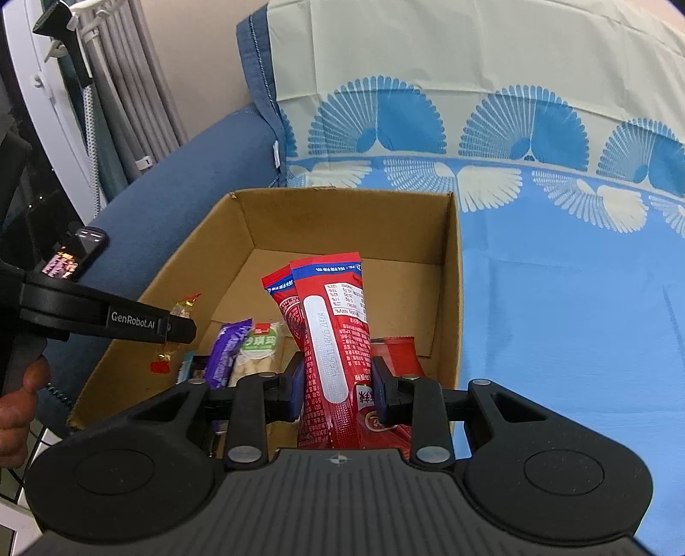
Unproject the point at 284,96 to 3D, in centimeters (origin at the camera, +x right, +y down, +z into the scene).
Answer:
(-11.3, -38.7, 56.4)

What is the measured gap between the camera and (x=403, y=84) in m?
0.50

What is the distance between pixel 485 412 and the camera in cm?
7.3

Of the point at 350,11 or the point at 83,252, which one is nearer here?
the point at 83,252

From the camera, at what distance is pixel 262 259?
1.439 ft

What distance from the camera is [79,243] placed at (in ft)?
0.98

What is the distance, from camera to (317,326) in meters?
0.14

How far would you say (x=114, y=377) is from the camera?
9.25 inches

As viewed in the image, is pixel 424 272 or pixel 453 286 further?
pixel 424 272

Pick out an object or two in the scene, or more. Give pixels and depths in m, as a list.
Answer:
- blue fan-patterned cover (578, 300): 0.334 m
- tall red snack packet (332, 338): 0.136 m
- purple wrapper (227, 355): 0.290 m

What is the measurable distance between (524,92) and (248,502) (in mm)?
657

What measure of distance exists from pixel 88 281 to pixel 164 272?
0.333 feet

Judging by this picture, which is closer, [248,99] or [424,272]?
[424,272]

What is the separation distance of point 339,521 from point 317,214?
1.197ft

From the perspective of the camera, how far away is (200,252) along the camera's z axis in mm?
349

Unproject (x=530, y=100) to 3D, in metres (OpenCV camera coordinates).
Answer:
(0.350, -0.342, 0.441)

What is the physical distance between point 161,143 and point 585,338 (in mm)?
1116

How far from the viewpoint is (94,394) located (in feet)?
0.69
